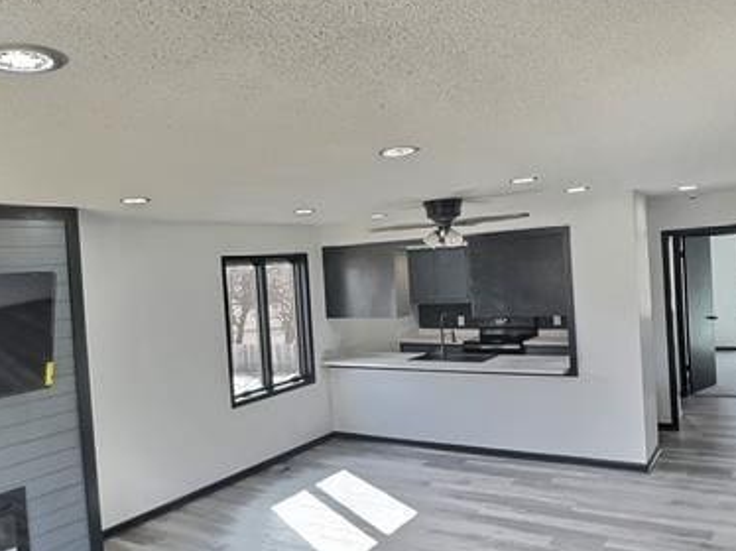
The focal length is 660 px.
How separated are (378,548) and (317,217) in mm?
2669

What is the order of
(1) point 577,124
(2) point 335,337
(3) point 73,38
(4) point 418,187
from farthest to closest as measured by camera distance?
(2) point 335,337 → (4) point 418,187 → (1) point 577,124 → (3) point 73,38

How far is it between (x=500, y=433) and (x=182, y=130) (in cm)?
471

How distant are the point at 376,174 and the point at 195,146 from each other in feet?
3.77

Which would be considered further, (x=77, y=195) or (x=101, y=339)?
(x=101, y=339)

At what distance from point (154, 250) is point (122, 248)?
30 cm

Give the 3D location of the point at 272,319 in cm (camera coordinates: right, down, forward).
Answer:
(-92, 43, 621)

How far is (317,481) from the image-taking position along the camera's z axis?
546 cm

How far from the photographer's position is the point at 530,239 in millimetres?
5795

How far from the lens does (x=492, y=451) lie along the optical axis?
5969mm

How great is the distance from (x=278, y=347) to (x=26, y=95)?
16.2 feet

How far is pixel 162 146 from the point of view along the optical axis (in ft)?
7.12

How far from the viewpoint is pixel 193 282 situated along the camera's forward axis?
5.13 metres

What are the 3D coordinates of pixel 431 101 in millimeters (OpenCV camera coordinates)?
(174, -490, 1889)

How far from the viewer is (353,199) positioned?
4262mm

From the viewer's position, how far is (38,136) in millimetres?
1900

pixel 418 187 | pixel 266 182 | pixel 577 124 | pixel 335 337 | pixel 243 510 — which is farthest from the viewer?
pixel 335 337

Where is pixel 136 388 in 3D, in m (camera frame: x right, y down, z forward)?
(-1.66, 0.81, 4.56)

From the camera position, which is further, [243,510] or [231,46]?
[243,510]

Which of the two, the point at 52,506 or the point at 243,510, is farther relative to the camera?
the point at 243,510

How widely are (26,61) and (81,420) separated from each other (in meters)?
3.03

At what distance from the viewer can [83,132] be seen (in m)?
1.90

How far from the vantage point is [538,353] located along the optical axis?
21.7ft
